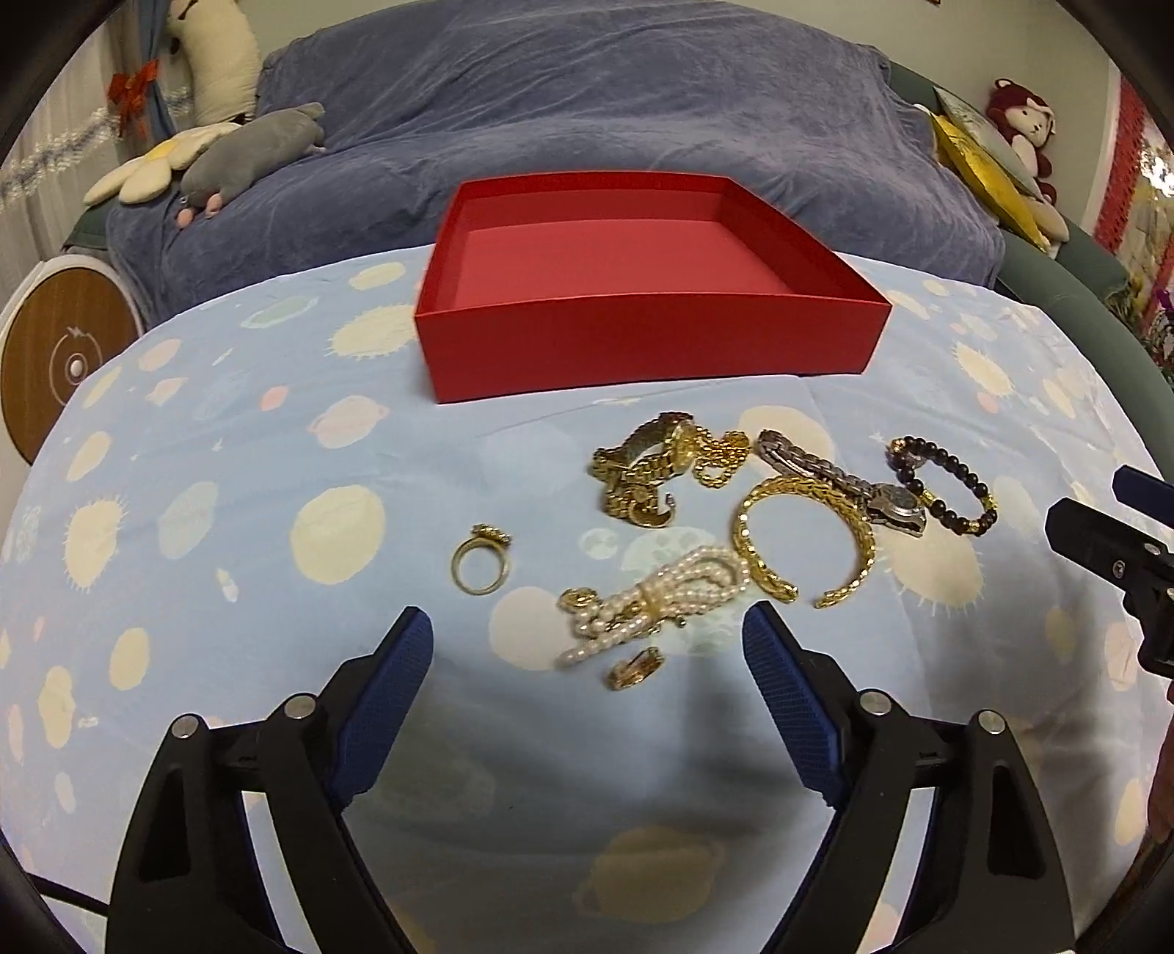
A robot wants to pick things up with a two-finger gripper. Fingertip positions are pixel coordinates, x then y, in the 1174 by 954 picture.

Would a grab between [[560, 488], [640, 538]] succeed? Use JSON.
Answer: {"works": false, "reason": "slips"}

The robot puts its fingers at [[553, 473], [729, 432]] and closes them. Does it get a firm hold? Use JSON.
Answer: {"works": true}

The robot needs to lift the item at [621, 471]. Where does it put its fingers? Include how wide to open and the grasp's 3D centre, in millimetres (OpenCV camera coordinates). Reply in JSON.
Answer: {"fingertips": [[592, 422], [708, 500]], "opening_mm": 60, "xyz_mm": [23, -14, 180]}

